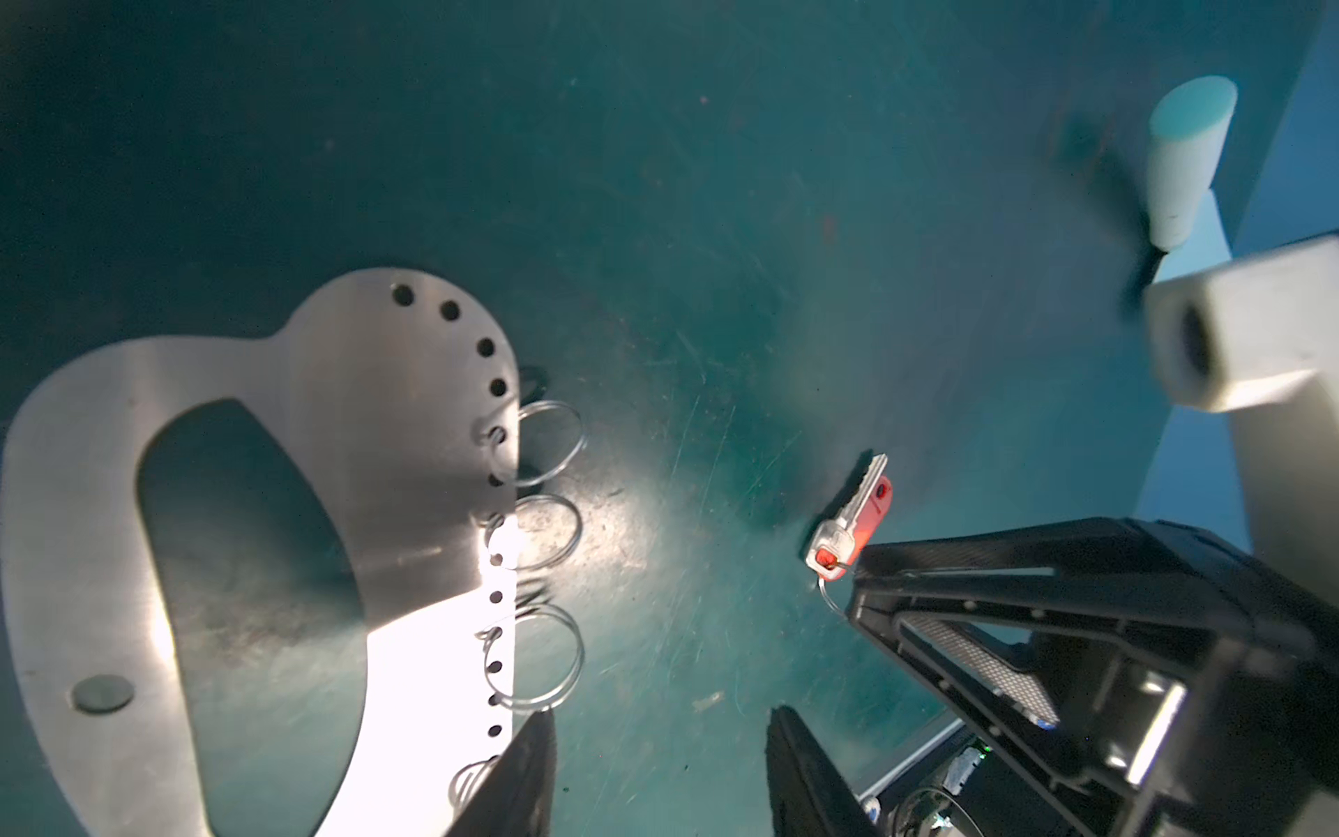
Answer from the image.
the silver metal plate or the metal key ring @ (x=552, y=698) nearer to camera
the silver metal plate

